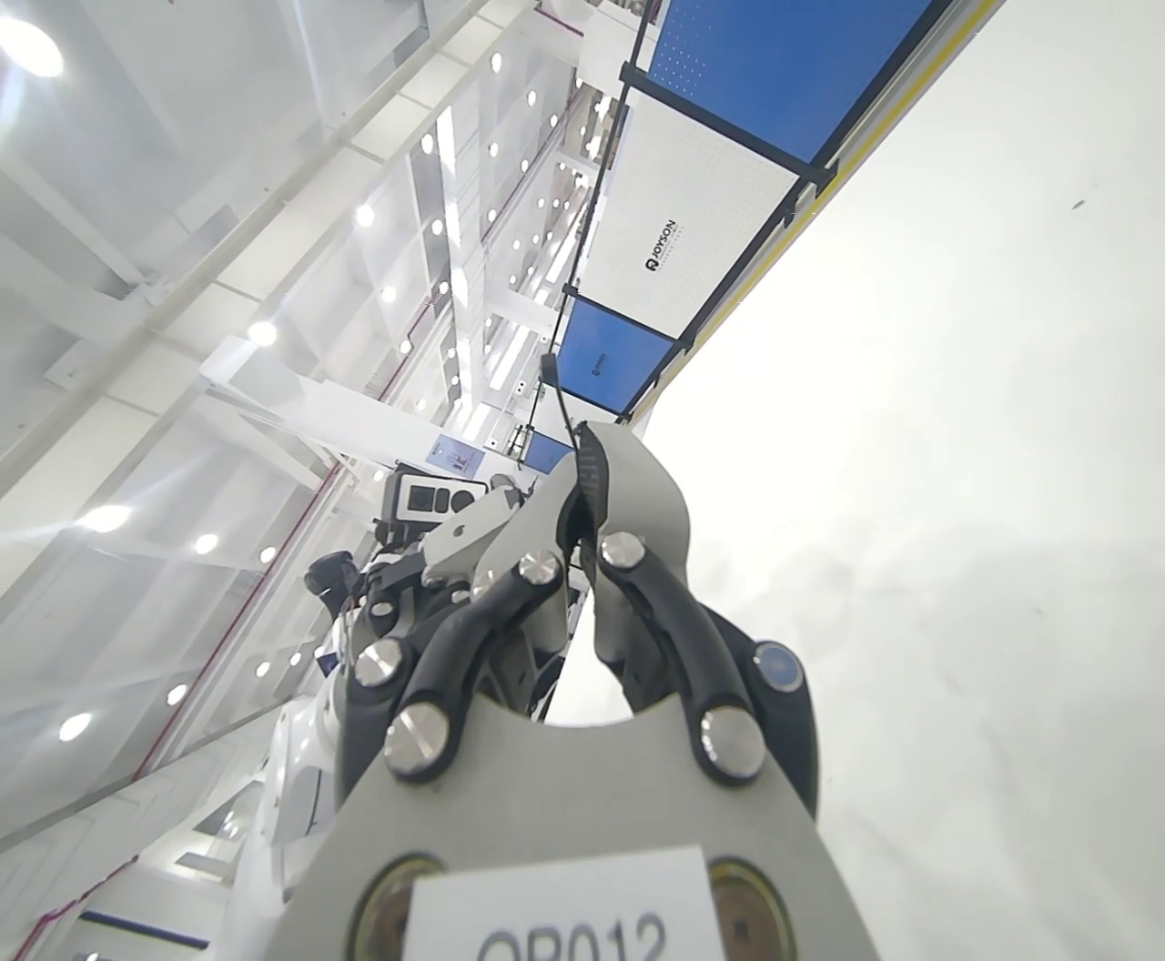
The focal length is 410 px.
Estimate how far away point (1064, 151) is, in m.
0.171
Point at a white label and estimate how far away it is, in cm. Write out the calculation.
Location: (644, 905)
Endpoints: (411, 904), (713, 904)
Size in pixels = 713 - 411 = 302 px
True size ≈ 3.4 cm
Depth = focal length × true size / size in pixels = 410 × 3.4 / 302 = 4.6 cm
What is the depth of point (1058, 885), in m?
0.093
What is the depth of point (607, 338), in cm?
339.0
